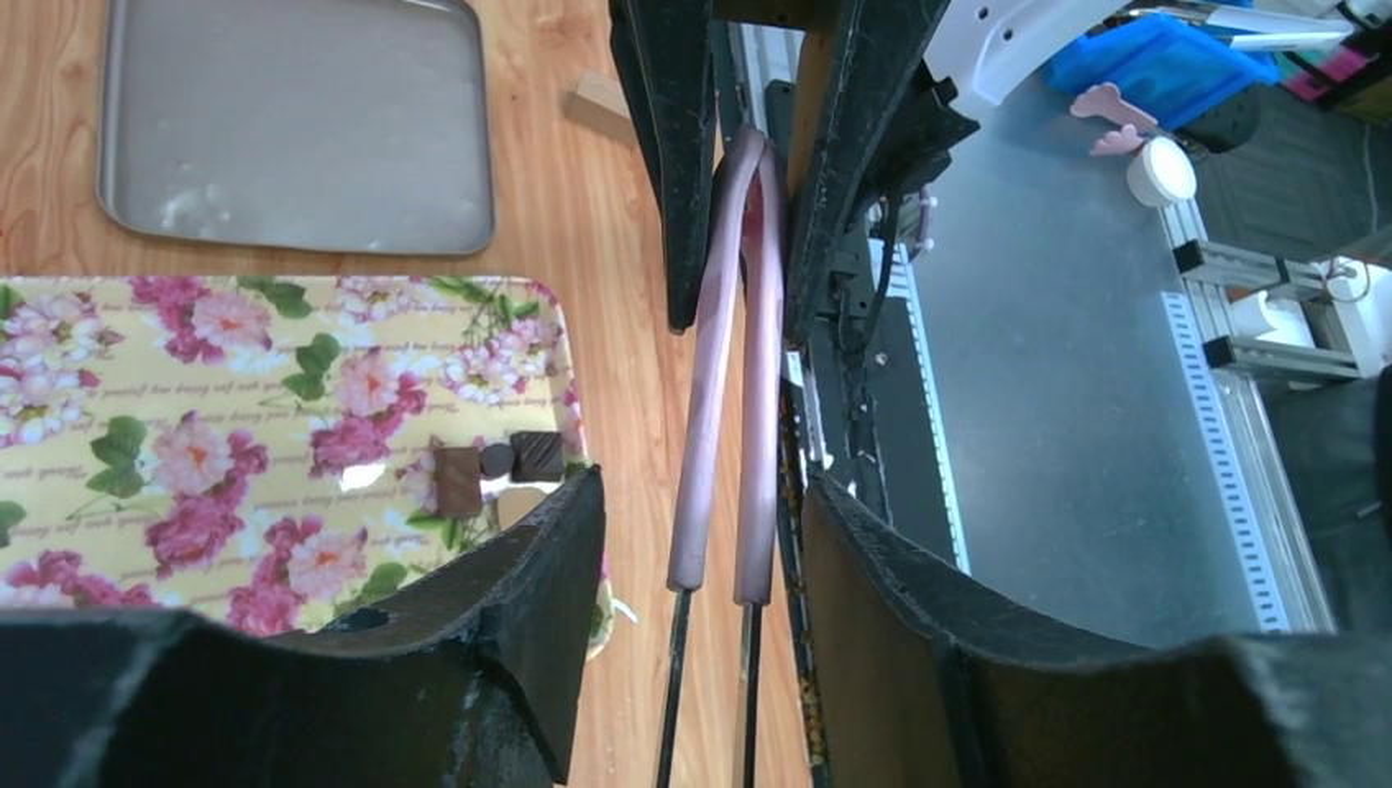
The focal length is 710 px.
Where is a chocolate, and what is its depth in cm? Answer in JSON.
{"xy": [457, 458], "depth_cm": 36.5}
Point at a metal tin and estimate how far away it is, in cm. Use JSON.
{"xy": [297, 107], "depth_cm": 39.1}
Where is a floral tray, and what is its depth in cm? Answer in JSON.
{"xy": [228, 409], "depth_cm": 33.1}
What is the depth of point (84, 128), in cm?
34.4
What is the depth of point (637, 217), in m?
0.471
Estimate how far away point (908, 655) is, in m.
0.072
